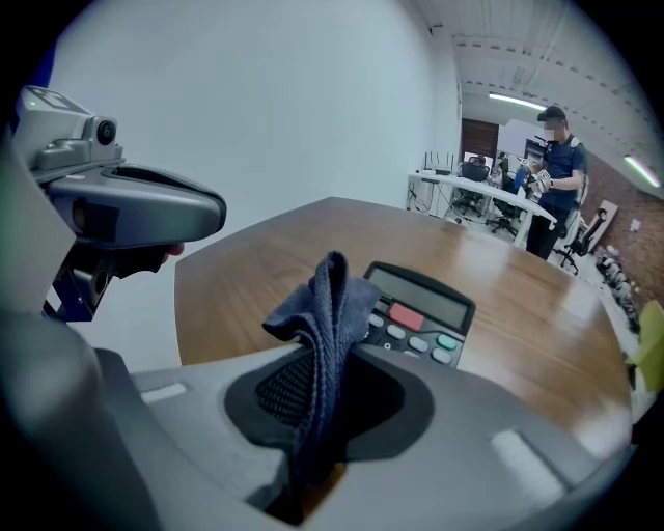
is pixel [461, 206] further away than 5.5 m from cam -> No.
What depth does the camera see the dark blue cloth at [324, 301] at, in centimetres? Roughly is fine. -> Roughly 10 cm from the viewpoint.
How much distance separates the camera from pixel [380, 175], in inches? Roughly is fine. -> About 34 in from the camera.
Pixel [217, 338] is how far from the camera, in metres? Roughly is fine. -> 0.16 m.
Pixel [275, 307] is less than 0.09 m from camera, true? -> No.
